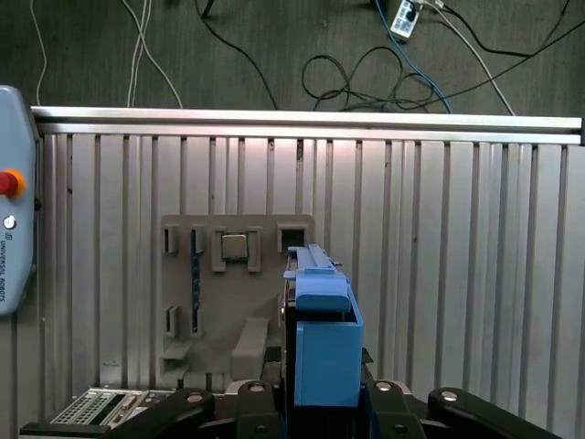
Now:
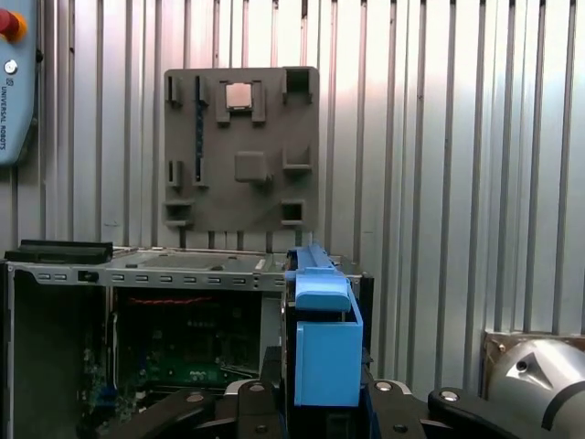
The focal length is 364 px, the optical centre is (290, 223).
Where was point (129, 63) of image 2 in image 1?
[125, 206]
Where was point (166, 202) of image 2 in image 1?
[164, 355]
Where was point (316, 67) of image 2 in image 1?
[311, 213]
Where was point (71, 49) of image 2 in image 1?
[69, 190]
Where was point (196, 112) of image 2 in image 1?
[193, 263]
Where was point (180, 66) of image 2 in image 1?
[177, 212]
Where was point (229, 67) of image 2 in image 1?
[225, 213]
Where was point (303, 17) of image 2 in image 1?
[299, 159]
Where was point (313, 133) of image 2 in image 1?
hidden
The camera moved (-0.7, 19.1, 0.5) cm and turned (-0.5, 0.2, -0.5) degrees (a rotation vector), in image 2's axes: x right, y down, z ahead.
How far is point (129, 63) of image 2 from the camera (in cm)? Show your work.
Match in image 1: (125, 206)
Lens distortion: small
With the camera's turn undone = (125, 206) rotated by (0.5, -0.2, 0.5) degrees = (124, 201)
Disparity in y = 201 - 63 = 138 px
Pixels from centre = 201 - 223 = -22 px
Depth = (focal length * move down - pixels from centre * move ahead) / disparity = (364 * 19.1 - (-22) * 0.5) / 138 = (6952.4 - (-11)) / 138 = 6963.4 / 138 = 50.5 cm
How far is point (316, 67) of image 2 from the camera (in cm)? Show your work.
Match in image 1: (311, 213)
Lens distortion: small
With the camera's turn undone = (311, 213) rotated by (0.5, -0.2, 0.5) degrees = (310, 210)
Disparity in y = 210 - 67 = 143 px
Pixels from centre = 210 - 223 = -13 px
Depth = (focal length * move down - pixels from centre * move ahead) / disparity = (364 * 19.1 - (-13) * 0.5) / 143 = (6952.4 - (-6.5)) / 143 = 6958.9 / 143 = 48.7 cm
